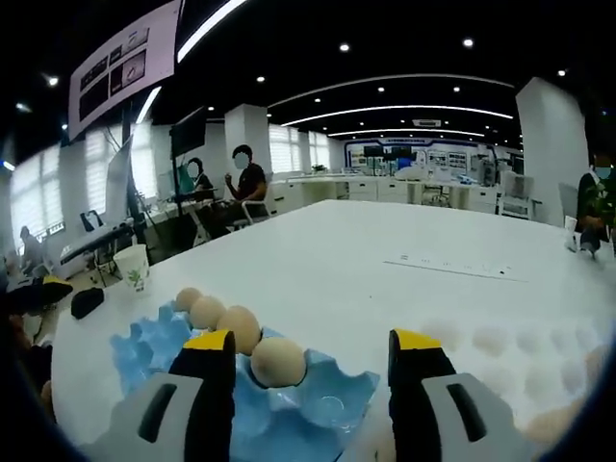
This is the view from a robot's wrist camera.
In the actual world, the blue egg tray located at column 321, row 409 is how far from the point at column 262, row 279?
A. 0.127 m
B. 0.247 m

B

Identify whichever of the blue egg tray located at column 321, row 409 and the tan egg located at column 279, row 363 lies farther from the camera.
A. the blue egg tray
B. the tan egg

B

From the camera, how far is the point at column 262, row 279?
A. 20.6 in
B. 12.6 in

B

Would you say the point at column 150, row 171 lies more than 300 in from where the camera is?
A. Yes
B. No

B

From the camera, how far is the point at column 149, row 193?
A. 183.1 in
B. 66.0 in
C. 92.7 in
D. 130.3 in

D

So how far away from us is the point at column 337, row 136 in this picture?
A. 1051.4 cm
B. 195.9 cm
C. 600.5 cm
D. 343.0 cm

C

